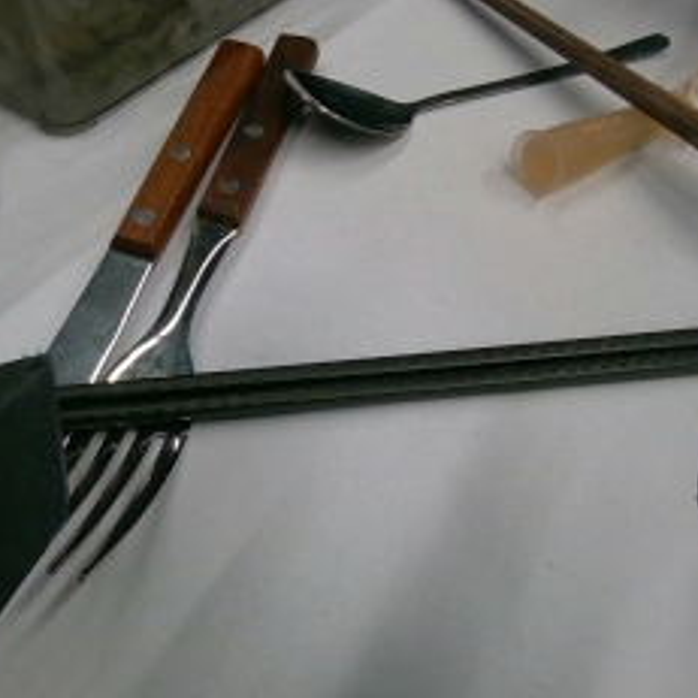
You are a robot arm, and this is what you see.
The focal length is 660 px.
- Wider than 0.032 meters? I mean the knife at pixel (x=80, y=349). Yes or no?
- No
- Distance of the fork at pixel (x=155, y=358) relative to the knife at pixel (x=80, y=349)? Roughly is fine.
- 0.02 meters
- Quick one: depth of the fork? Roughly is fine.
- 0.16 meters
